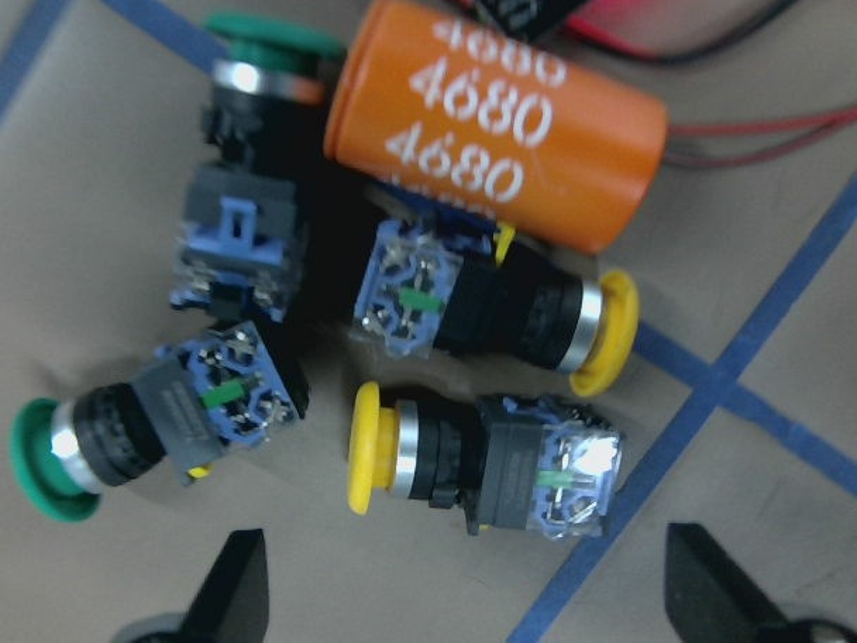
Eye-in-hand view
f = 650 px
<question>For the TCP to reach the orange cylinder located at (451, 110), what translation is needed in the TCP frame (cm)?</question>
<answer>0.3 cm to the left, 10.4 cm up, 0.1 cm forward</answer>
